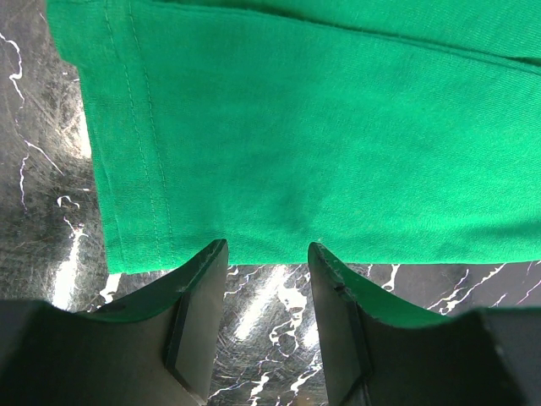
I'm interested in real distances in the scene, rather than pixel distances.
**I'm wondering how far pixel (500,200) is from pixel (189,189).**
Somewhere around 0.162 metres.

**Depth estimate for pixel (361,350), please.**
0.070 metres from the camera.

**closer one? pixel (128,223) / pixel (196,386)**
Pixel (196,386) is nearer the lens.

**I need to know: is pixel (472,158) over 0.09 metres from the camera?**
yes

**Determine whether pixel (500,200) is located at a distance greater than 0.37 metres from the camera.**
no

